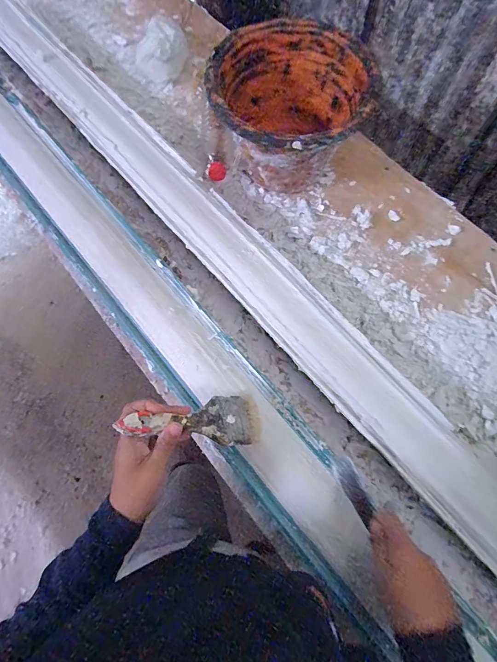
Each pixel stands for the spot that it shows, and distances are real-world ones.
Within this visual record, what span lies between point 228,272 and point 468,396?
399mm

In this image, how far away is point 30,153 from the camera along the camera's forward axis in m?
0.588

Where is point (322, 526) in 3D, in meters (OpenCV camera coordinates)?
(0.089, 0.235, 0.415)

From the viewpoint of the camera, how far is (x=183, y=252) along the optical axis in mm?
601

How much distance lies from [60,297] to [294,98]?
3.924 feet

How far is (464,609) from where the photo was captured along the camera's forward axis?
39.2cm

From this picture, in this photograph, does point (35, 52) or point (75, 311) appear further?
point (75, 311)

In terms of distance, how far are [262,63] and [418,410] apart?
2.005ft

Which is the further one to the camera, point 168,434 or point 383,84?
point 383,84

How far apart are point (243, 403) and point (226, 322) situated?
0.552 feet

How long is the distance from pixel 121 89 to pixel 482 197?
1007mm

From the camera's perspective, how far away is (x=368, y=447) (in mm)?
488

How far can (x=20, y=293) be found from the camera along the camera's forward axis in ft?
4.812

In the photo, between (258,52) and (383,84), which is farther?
(383,84)

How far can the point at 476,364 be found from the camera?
522mm

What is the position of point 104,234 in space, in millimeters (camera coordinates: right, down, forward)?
(-226, -151, 539)

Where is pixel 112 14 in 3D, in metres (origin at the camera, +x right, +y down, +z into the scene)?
(-0.316, -0.734, 0.799)

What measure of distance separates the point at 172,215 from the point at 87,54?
491mm

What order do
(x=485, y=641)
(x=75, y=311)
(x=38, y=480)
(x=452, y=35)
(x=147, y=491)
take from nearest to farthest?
(x=147, y=491)
(x=485, y=641)
(x=452, y=35)
(x=38, y=480)
(x=75, y=311)

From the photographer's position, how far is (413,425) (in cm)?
44.8

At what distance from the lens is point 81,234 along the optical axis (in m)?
0.539

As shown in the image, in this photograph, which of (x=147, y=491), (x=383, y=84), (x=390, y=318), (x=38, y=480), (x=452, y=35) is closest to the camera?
(x=147, y=491)

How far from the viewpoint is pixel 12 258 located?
4.961 ft
